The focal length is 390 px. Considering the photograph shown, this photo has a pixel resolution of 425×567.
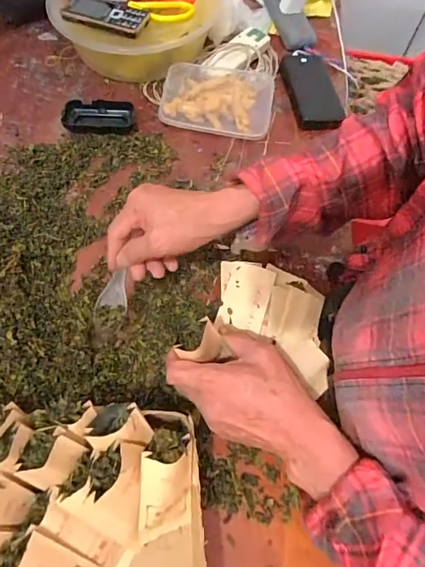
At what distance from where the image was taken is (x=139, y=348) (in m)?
0.46

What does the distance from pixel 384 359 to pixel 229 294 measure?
20.4 centimetres

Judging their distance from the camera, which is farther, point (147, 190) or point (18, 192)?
point (18, 192)

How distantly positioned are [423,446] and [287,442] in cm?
10.8

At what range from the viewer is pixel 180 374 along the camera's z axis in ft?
1.25

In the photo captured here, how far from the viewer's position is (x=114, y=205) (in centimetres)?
52.8

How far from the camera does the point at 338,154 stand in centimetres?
37.4

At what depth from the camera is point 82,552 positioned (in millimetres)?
363

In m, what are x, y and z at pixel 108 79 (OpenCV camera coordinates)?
(-0.176, -0.345, 0.604)

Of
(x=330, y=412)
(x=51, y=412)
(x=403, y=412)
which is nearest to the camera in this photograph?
(x=403, y=412)

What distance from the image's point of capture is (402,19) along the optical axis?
1.14 m

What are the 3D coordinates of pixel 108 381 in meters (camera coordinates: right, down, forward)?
(-0.116, 0.102, 0.443)

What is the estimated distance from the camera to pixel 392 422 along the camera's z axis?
308mm

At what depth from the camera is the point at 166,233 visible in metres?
0.36

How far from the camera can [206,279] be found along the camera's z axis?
506 millimetres

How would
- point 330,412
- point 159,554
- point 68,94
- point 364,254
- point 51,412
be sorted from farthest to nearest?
1. point 68,94
2. point 364,254
3. point 330,412
4. point 159,554
5. point 51,412

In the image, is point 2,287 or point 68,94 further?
point 68,94

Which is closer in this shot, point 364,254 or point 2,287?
point 2,287

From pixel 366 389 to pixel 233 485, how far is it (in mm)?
185

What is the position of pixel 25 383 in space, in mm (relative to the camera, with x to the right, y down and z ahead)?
(-193, 98, 405)

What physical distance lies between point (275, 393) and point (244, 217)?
157 mm

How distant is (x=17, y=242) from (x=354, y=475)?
1.383 feet

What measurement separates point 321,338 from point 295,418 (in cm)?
14.8
